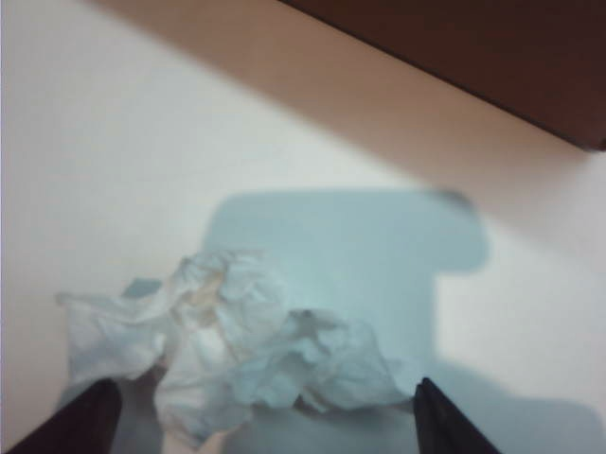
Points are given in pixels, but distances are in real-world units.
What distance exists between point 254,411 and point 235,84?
0.340 ft

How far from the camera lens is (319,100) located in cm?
13.9

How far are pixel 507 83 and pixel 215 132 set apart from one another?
89 millimetres

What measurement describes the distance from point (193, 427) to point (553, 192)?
0.377 ft

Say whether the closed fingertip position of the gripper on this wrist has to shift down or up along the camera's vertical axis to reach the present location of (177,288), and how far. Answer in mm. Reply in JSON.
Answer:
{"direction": "up", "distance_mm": 21}

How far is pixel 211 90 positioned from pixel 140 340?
3.31 inches

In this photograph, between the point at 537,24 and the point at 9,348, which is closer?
the point at 537,24

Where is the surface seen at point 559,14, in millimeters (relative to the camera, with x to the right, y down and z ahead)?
(50, -42, 85)

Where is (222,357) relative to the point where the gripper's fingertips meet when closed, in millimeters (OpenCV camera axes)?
(-13, -4, 12)

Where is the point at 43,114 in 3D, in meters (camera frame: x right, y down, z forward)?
(-0.095, -0.040, 0.154)

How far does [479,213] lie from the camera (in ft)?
0.41

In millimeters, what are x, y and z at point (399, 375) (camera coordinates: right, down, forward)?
(25, 42, 121)

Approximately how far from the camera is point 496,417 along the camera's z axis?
0.381 feet

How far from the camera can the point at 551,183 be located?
4.89 inches

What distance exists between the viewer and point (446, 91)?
0.13m

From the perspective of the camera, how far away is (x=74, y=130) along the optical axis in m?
0.15

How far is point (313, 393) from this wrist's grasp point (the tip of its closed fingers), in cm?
2.0

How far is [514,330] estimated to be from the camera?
11.9 cm

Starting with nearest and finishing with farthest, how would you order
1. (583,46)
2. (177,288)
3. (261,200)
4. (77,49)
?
(583,46)
(177,288)
(261,200)
(77,49)

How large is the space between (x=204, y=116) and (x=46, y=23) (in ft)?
0.25

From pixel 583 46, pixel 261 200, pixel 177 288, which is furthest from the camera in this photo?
pixel 261 200

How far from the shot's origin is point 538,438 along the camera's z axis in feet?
0.37

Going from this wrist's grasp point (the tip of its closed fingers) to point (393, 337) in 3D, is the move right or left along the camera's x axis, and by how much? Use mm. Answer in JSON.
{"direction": "right", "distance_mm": 33}

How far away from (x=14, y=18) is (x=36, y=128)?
0.05m

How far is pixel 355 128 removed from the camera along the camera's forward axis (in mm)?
136

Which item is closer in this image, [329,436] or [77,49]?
[329,436]

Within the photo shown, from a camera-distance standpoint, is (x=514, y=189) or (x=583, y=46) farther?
(x=514, y=189)
